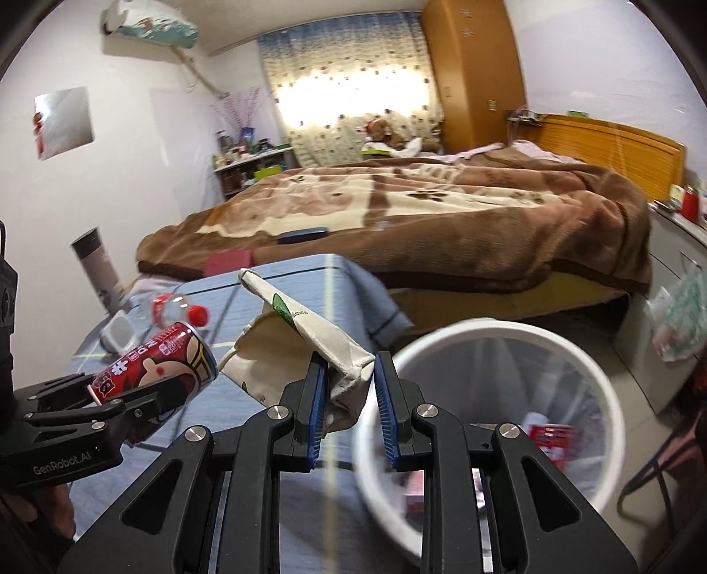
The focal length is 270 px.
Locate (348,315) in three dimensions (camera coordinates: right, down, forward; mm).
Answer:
(2, 27, 345)

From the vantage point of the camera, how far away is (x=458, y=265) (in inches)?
21.88

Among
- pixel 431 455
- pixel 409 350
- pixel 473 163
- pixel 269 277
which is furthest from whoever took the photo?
pixel 473 163

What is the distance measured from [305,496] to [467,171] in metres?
1.155

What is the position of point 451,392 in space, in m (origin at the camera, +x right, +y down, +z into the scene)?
(0.117, 0.110, 0.275)

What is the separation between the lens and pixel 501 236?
55.4 centimetres

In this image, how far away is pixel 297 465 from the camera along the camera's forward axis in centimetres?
6.3

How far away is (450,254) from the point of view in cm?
55.6

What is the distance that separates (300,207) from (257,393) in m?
0.905

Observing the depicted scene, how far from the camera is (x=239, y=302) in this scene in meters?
0.393

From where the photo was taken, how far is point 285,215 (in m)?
0.906

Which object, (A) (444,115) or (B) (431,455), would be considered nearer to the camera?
(B) (431,455)

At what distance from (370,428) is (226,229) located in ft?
2.771

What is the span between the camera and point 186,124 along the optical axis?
1.605 metres

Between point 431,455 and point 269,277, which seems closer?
point 431,455

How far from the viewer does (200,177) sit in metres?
1.887

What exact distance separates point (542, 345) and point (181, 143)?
7.736ft
